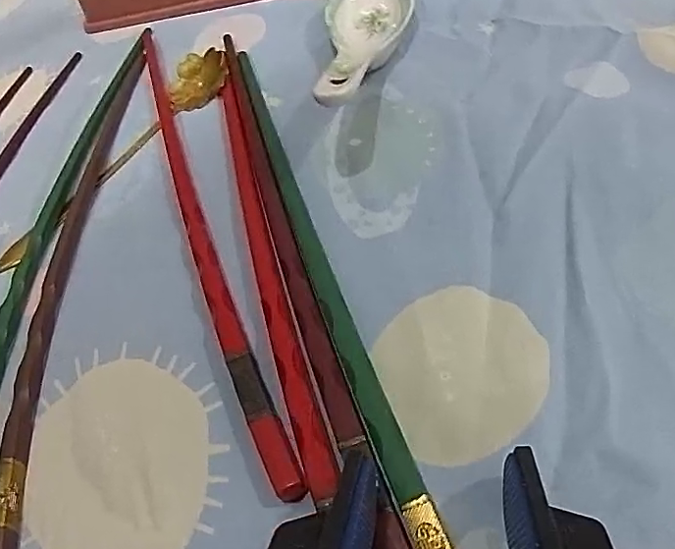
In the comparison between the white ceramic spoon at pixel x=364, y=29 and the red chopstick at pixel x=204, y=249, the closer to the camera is the red chopstick.
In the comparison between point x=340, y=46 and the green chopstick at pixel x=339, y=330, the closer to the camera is the green chopstick at pixel x=339, y=330.
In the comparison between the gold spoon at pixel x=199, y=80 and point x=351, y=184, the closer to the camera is point x=351, y=184.
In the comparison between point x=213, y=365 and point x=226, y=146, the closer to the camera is point x=213, y=365.
